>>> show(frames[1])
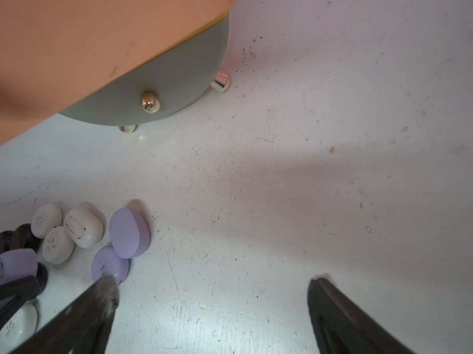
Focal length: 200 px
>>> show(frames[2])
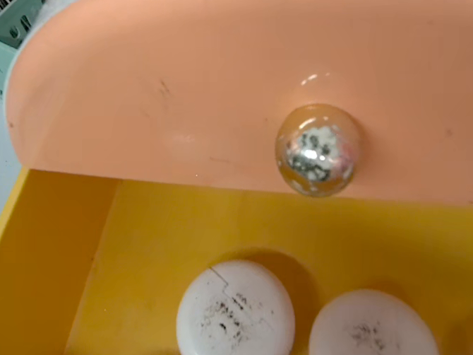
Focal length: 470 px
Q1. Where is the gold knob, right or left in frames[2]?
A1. right

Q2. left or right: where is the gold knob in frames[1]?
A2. left

